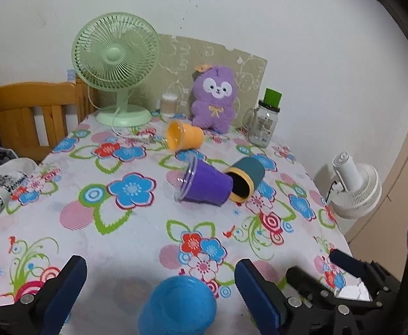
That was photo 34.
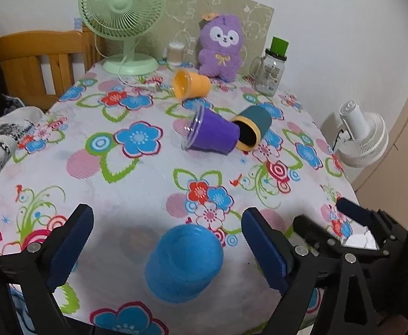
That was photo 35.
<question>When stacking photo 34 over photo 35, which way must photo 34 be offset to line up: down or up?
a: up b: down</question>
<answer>a</answer>
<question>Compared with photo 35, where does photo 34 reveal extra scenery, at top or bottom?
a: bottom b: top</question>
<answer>b</answer>
